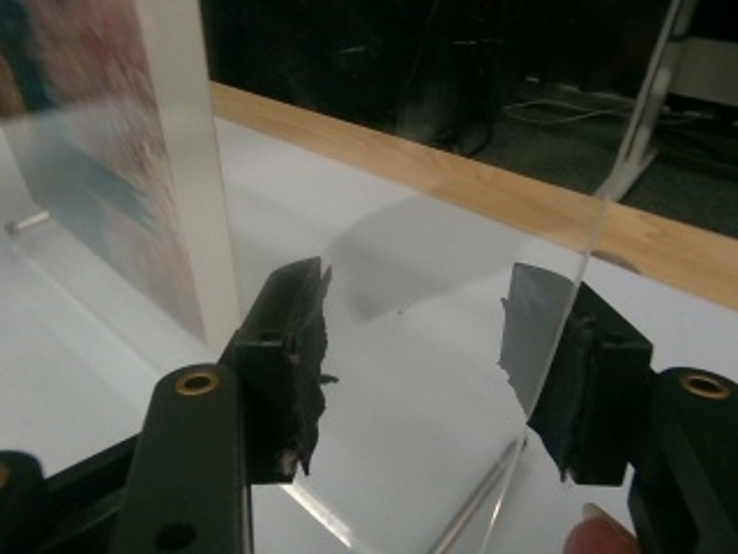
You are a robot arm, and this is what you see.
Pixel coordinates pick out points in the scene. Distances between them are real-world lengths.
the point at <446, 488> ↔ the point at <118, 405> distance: 15 cm
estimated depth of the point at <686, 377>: 7 cm
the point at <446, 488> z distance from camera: 19 cm
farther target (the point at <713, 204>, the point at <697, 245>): the point at <713, 204>
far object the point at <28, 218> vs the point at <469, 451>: the point at <28, 218>
